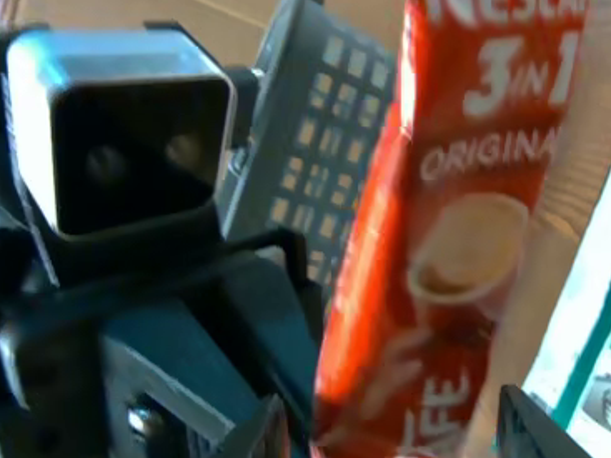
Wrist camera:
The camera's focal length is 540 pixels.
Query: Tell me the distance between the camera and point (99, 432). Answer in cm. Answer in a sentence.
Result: From the look of it, point (99, 432) is 15.4 cm from the camera.
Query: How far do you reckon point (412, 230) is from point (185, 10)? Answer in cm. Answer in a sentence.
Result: Measured in 3D, the distance from point (412, 230) to point (185, 10) is 92.0 cm.
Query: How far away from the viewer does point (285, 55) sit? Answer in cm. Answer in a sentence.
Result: Point (285, 55) has a depth from the camera of 43.5 cm.
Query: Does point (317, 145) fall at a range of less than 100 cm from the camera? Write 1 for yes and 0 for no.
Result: 1
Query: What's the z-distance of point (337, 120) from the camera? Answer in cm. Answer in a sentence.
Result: The camera sees point (337, 120) at a depth of 46.5 cm.
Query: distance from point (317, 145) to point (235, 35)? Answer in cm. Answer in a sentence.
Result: The distance from point (317, 145) to point (235, 35) is 53.7 cm.
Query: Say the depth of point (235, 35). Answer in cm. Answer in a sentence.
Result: The distance from the camera to point (235, 35) is 92.5 cm.
